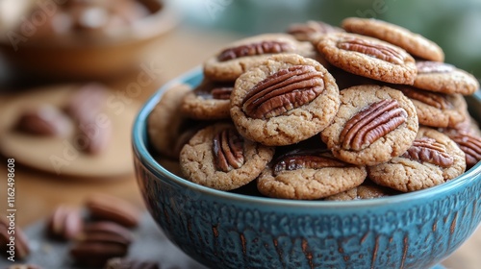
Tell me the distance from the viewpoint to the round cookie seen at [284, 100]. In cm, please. Approximately 37.3 centimeters.
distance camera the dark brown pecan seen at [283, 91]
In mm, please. About 374 millimeters.
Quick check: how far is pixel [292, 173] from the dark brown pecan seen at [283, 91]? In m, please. approx 0.036 meters
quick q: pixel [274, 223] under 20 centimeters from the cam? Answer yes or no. No
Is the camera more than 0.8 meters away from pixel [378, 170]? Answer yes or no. No
